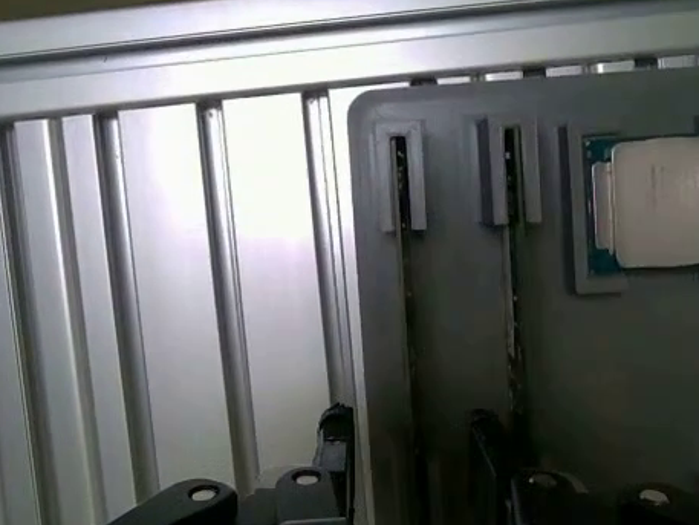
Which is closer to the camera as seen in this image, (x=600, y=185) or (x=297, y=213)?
(x=600, y=185)

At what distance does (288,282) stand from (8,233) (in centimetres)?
10.9

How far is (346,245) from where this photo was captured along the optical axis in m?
0.223

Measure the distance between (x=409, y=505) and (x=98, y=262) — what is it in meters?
0.142

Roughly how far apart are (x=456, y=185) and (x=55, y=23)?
0.158m

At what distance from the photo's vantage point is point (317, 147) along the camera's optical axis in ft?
0.727

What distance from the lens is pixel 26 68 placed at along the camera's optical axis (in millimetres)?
224

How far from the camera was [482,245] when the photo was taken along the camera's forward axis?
8.19 inches

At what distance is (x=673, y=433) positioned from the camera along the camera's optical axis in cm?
21.3

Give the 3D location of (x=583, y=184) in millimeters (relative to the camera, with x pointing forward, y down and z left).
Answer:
(197, -26, -77)

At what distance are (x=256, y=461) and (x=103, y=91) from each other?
0.150 metres

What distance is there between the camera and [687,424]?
0.213 m

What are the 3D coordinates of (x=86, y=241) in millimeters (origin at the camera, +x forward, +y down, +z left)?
(226, -8, 99)

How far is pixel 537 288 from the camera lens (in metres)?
0.210

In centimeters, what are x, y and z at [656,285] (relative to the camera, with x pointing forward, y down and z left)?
(20.9, 0.8, -10.7)

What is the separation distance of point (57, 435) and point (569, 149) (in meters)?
0.215

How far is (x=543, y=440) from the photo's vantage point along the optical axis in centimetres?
21.5

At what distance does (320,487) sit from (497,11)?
0.178 m

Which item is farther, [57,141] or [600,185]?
[57,141]

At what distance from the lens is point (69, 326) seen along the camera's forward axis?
0.229 m
